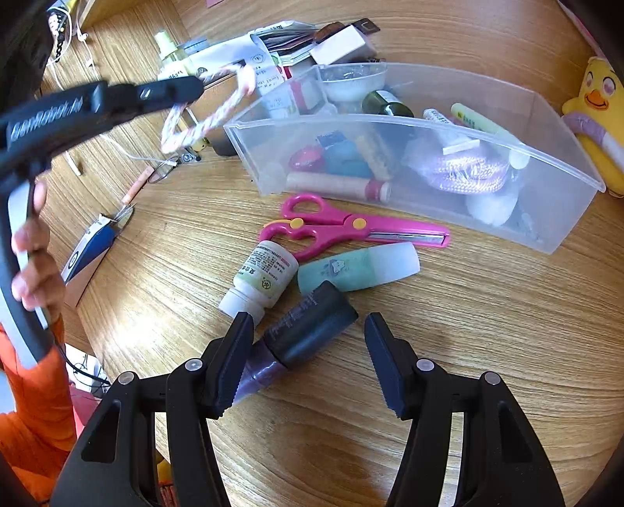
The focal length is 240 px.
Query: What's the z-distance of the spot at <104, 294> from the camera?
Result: 21.1 centimetres
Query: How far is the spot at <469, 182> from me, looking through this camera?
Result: 11.0 centimetres
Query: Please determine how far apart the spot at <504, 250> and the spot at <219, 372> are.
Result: 17.5 centimetres
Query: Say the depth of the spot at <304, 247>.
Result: 16.8 centimetres
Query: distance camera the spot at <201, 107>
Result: 21.9 centimetres
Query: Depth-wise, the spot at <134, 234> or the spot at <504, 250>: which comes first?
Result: the spot at <504, 250>
